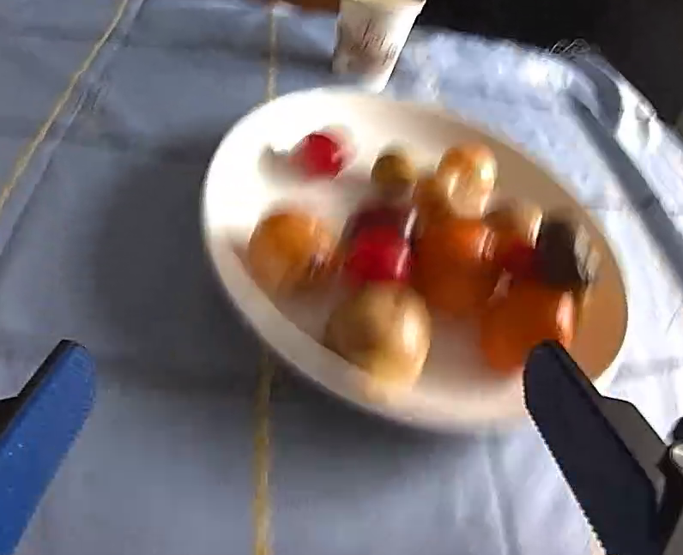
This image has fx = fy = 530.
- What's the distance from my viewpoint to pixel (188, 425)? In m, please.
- Approx. 0.209 m
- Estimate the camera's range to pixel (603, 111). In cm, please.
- Approx. 54.4 cm
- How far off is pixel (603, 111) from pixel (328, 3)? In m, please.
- Approx. 0.833 m
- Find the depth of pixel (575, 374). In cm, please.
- Approx. 9.7 cm
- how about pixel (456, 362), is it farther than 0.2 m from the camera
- Yes
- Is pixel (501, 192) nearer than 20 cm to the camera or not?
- No
